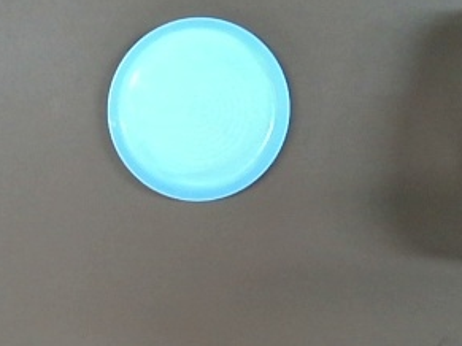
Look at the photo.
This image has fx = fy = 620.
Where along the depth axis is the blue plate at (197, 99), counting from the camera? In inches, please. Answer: 25.1 inches
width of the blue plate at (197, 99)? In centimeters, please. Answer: 18.5 centimeters
